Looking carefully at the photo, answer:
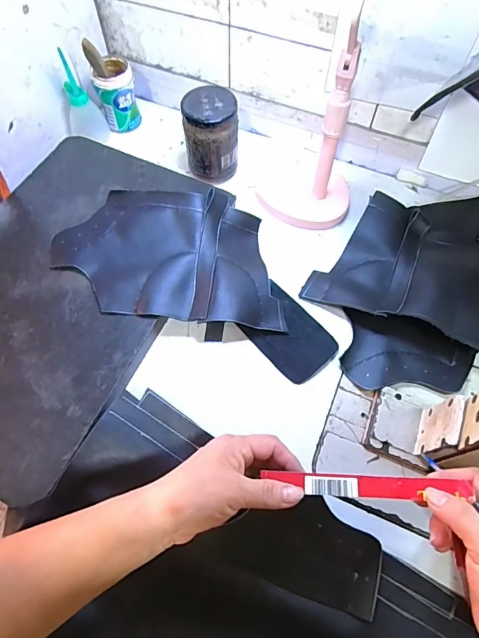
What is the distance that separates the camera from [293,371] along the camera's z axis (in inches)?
16.90

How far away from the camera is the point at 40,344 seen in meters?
0.416

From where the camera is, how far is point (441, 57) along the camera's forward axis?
0.441m

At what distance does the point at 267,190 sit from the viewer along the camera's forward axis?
21.32 inches

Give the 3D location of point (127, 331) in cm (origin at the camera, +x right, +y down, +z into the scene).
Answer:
(-11.5, 1.2, 42.3)

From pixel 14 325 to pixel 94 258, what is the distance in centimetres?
10.8

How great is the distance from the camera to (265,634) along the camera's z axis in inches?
14.17

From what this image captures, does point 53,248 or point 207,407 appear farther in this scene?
point 207,407

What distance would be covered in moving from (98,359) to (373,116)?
448 mm

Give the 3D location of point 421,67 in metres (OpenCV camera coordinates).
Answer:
(0.203, -0.281, 0.457)

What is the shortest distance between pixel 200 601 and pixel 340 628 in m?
0.127

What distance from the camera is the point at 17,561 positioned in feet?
0.869

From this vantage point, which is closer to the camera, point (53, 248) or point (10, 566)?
point (10, 566)

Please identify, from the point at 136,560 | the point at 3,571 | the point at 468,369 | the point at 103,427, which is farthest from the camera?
the point at 468,369

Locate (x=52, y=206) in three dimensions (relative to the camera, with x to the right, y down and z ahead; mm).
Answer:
(-228, -138, 499)

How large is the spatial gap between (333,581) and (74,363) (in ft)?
1.002

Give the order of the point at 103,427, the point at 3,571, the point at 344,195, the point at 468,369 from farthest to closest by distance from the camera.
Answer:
the point at 344,195
the point at 468,369
the point at 103,427
the point at 3,571

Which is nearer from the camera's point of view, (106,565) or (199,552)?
(106,565)

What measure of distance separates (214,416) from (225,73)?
18.37 inches

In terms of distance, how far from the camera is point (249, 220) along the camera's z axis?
500 mm

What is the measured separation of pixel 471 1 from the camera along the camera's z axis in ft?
1.282

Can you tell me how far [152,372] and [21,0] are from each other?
43.6 centimetres

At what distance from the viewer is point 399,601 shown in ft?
1.130
